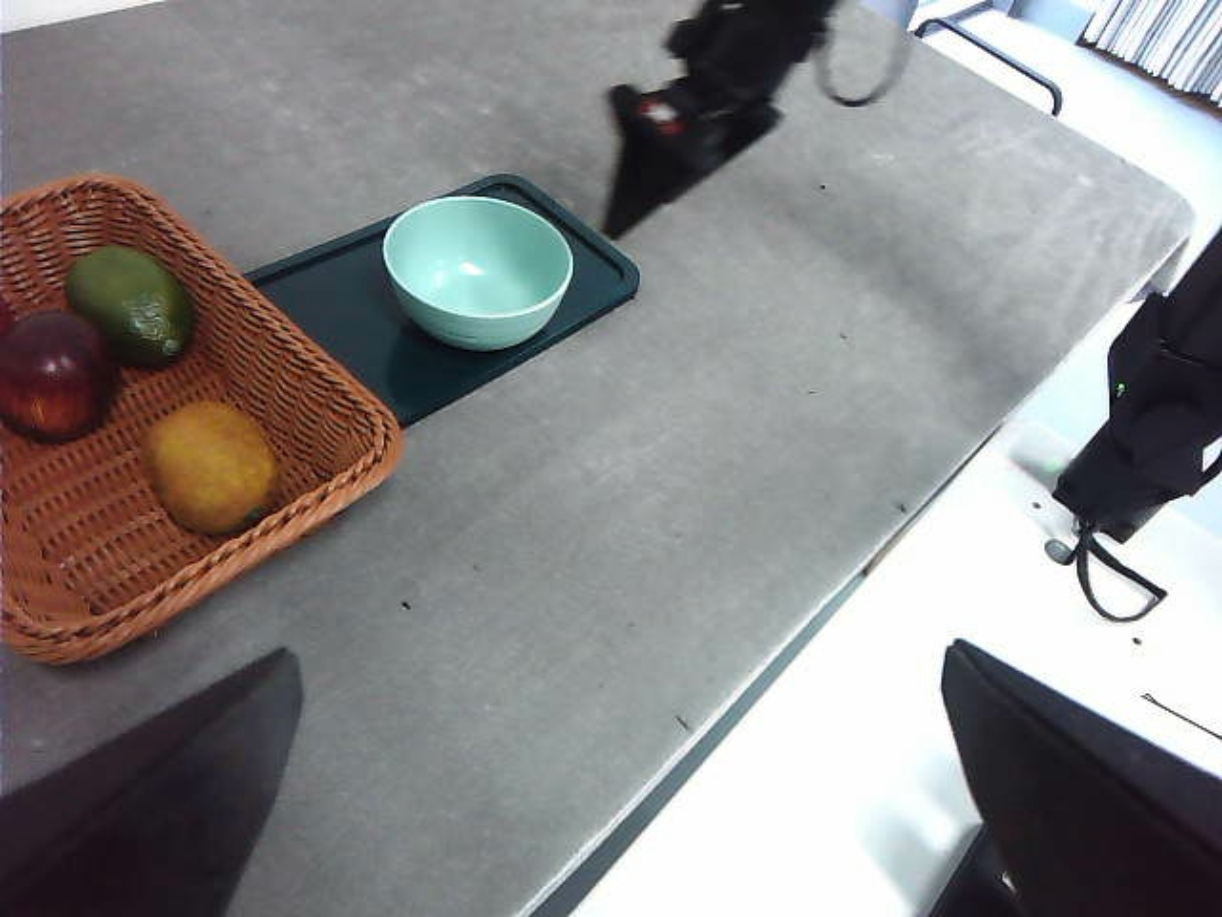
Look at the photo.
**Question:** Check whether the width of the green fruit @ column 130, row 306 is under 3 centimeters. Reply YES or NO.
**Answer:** NO.

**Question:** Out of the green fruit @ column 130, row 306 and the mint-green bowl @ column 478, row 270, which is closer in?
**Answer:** The green fruit.

